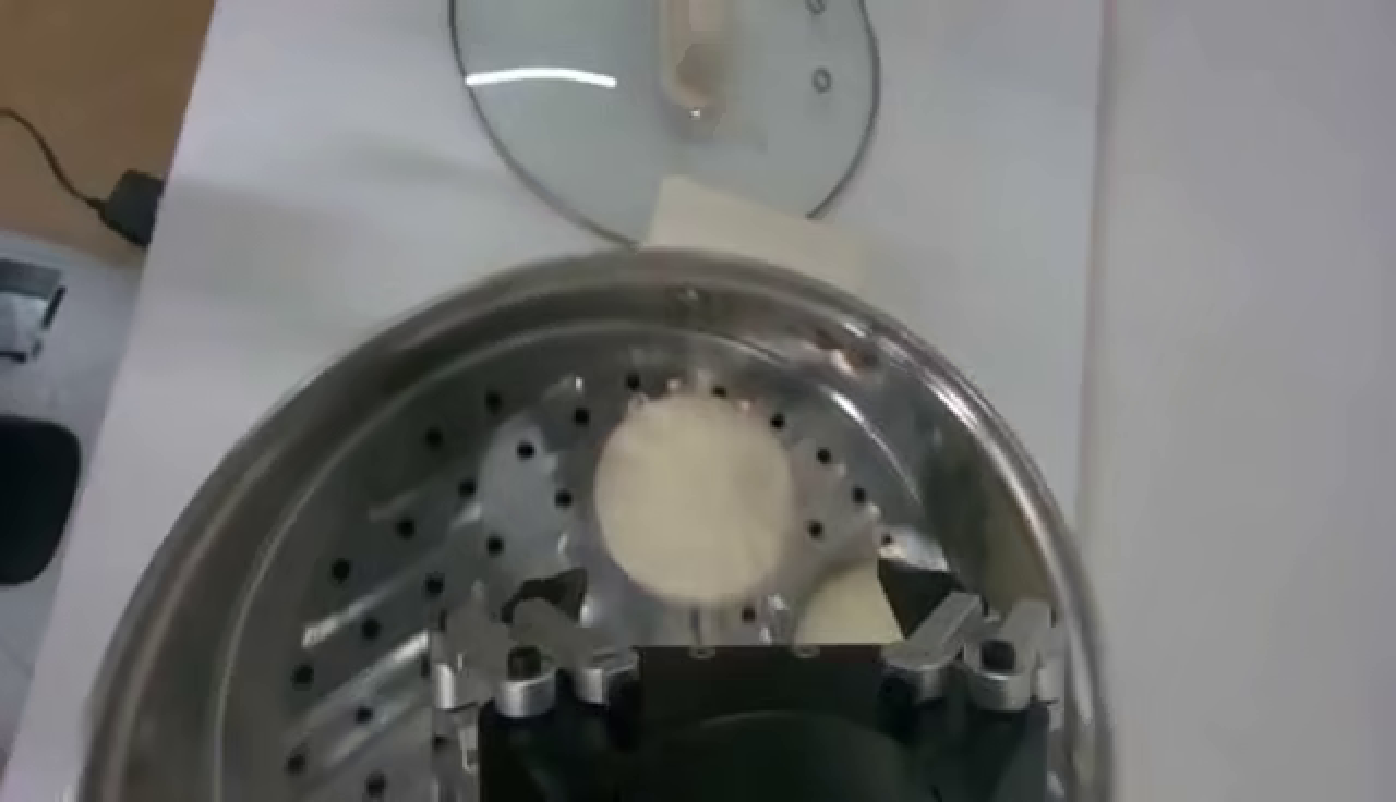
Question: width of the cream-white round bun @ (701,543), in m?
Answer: 0.076 m

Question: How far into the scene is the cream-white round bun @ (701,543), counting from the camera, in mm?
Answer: 269 mm

